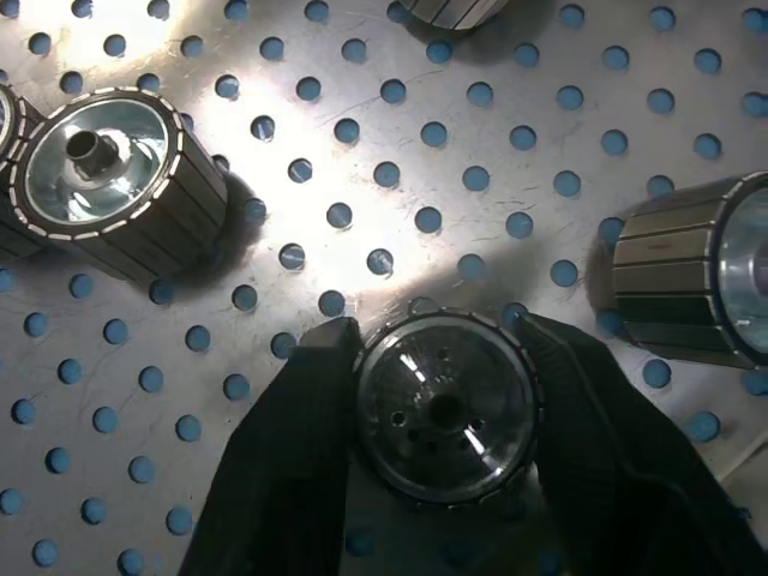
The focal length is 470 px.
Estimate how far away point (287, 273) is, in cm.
11.2
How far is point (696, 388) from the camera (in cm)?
10.5
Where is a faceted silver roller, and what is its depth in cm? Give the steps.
Position in the image: (449, 399)
Edges: (446, 310), (450, 505)
Apparent span = √((450 − 446)² + (505 − 310)²) = 195 px
True span ≈ 3.9 cm
Depth = focal length × true span ÷ apparent span = 470 × 3.9 ÷ 195 = 9.4 cm
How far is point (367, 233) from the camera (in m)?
0.11
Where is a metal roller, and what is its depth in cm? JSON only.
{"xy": [691, 251], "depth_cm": 8.8}
